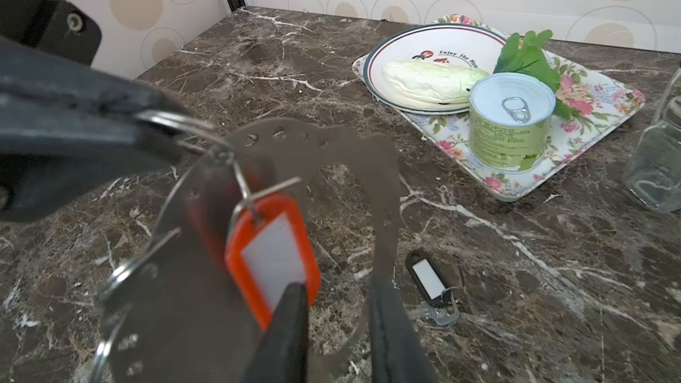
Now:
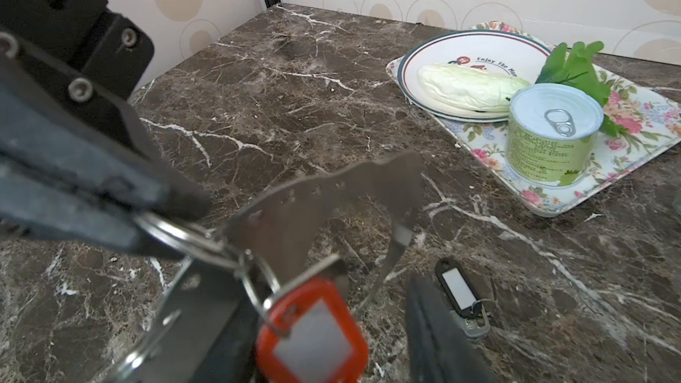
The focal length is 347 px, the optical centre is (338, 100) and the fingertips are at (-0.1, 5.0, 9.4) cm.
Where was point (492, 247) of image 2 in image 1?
[459, 235]
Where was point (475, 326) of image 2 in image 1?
[445, 314]
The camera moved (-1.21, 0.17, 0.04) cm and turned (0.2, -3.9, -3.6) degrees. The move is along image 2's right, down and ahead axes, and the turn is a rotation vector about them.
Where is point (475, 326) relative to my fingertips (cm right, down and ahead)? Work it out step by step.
Match in image 1: (445, 314)
Lens distortion: small
Corrected for the turn = (445, 314) rotated by (-0.2, 3.9, 3.6) degrees = (458, 328)
Disparity in x = 458 − 475 = -17 px
Pixels from centre = 458 − 338 = 120 px
Depth = (focal length × move right − pixels from centre × move ahead) ÷ disparity = (347 × (-1.21) − 120 × 0.04) ÷ (-17) = (-419.87 − 4.8) ÷ (-17) = -424.67 ÷ (-17) = 25.0 cm
Right of the camera ≈ 9.9 cm
Down from the camera ≈ 15.2 cm
Offset = (right, down, depth) − fingertips = (9.9, 15.2, 25.0) − (-0.1, 5.0, 9.4) = (10.0, 10.2, 15.6) cm
Between the fingers? no
